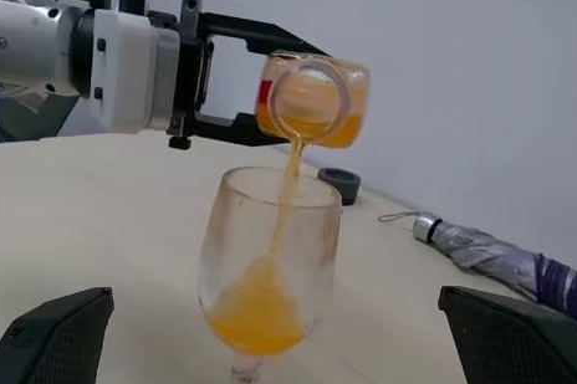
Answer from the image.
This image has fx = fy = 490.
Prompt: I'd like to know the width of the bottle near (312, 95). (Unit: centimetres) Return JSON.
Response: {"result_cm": 5.5}

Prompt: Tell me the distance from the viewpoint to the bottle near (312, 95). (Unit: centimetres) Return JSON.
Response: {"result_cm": 23.8}

